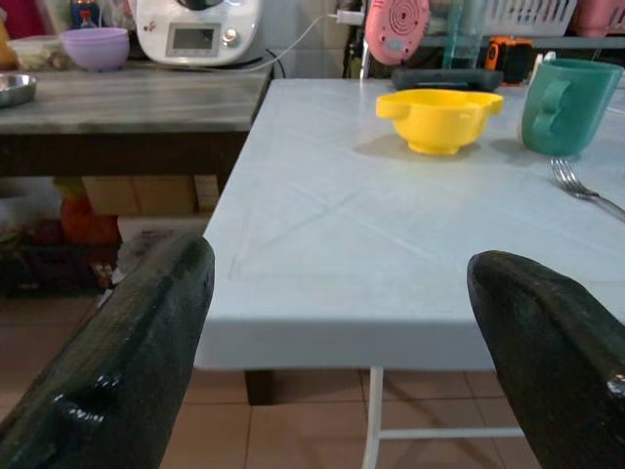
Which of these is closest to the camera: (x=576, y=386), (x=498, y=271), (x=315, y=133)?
(x=576, y=386)

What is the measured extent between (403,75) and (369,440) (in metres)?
0.699

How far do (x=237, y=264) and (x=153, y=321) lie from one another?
191 millimetres

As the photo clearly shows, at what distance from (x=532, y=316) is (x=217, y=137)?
1.861 feet

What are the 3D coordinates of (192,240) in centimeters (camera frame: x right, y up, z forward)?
(-2.9, -0.2, 9.3)

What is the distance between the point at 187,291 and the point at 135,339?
2.0 centimetres

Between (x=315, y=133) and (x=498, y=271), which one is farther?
(x=315, y=133)

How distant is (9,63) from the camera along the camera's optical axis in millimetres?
913

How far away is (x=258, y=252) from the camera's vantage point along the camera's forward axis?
268 mm

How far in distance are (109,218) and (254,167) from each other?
985 mm

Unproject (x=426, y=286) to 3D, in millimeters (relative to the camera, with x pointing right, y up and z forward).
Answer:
(67, -34, 240)

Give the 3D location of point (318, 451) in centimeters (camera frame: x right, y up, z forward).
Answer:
(0.7, -49.2, 87.3)

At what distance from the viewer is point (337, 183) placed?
0.374 metres

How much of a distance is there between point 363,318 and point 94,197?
1.158 meters

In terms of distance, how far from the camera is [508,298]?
0.083 meters

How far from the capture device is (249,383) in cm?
93.3

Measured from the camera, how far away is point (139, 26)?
0.906 meters

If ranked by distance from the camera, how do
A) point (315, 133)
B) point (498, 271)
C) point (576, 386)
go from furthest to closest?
point (315, 133) → point (498, 271) → point (576, 386)

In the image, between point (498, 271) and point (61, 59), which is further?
point (61, 59)

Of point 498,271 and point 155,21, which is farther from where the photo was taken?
point 155,21

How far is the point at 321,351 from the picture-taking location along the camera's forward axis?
0.722ft

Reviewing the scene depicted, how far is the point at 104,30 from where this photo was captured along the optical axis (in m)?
0.943

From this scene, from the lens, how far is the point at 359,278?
245 millimetres
